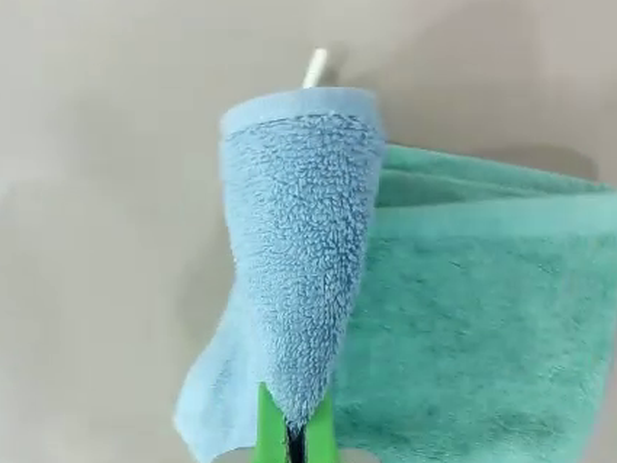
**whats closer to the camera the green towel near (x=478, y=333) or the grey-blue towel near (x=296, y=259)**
The grey-blue towel, by the look of it.

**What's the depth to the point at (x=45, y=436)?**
I'd estimate 16.2 inches.

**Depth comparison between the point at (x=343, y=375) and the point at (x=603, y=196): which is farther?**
The point at (x=343, y=375).

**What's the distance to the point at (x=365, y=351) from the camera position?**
I'd say 11.3 inches.

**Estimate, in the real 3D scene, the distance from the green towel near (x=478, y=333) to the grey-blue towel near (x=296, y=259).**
Just about 6.3 inches.

